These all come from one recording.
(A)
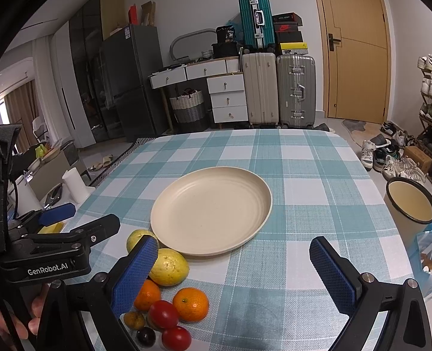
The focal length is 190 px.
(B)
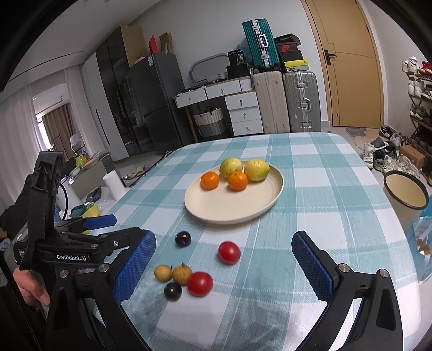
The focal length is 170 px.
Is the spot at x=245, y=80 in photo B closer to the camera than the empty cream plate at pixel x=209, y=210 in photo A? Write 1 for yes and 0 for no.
0
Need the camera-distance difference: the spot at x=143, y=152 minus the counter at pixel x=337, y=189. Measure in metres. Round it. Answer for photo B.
about 2.4 meters
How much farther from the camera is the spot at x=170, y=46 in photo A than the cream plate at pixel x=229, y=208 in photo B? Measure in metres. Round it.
1.5 meters
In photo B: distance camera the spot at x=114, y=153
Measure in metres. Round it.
about 2.8 meters
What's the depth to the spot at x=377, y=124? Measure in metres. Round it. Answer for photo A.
about 1.7 meters
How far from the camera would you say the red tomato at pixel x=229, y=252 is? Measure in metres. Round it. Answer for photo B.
about 0.2 meters
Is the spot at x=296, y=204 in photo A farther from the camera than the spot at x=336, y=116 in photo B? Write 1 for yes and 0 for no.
0
